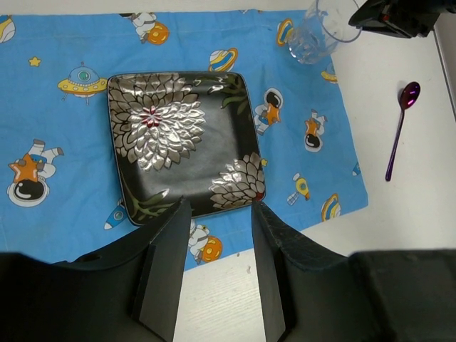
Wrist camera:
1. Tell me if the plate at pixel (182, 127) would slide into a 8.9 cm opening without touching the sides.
no
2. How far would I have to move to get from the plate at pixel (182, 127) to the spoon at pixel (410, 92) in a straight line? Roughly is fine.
About 46 cm, straight-line.
